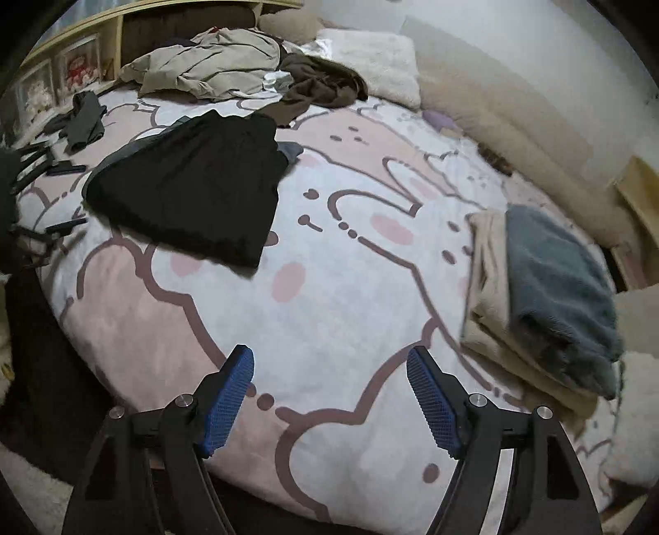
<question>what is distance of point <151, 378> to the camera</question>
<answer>about 14.8 centimeters</answer>
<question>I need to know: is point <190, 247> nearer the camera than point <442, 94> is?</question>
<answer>yes</answer>
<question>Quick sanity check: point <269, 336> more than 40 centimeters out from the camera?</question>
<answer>no</answer>
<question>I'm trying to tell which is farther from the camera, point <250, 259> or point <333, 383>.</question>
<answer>point <250, 259></answer>
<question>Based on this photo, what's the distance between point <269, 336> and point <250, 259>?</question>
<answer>about 7.4 centimeters</answer>
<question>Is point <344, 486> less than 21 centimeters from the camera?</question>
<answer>yes</answer>
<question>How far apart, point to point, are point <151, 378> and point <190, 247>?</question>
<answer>about 12.5 centimeters</answer>
